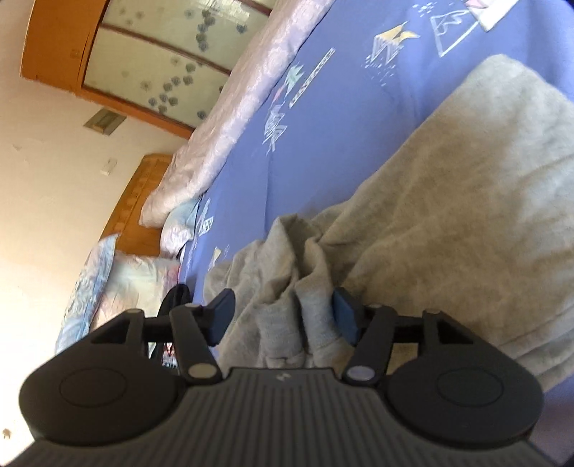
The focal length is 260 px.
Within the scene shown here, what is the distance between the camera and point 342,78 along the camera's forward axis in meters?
0.351

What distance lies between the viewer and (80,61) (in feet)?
5.064

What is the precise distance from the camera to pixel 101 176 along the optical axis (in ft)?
5.081

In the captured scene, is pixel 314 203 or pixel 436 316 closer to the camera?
pixel 436 316

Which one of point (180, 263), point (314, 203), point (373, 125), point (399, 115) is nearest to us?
point (399, 115)

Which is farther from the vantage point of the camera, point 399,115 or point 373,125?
point 373,125

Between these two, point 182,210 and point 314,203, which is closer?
point 314,203

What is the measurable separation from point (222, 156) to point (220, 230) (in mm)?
410

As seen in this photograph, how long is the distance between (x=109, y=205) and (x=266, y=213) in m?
1.511

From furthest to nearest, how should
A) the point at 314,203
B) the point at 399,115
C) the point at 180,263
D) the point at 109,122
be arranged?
the point at 109,122 > the point at 180,263 > the point at 314,203 > the point at 399,115

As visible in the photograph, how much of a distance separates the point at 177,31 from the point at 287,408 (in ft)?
7.720

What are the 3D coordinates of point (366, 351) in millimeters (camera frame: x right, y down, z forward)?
(23, 33, 63)

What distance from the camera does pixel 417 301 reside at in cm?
11.1

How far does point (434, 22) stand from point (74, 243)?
1.703 m

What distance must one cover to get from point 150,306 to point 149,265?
0.589ft

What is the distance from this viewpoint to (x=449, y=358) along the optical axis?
0.053 m

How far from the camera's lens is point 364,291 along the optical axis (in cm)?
13.8

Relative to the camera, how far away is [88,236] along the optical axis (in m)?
1.279

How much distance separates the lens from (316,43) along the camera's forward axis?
1.802ft

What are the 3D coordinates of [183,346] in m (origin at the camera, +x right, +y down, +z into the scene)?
(-0.026, 0.033, 0.065)

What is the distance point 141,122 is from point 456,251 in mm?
2580

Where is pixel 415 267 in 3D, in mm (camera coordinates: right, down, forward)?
(64, 19, 115)

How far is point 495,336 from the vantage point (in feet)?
0.268
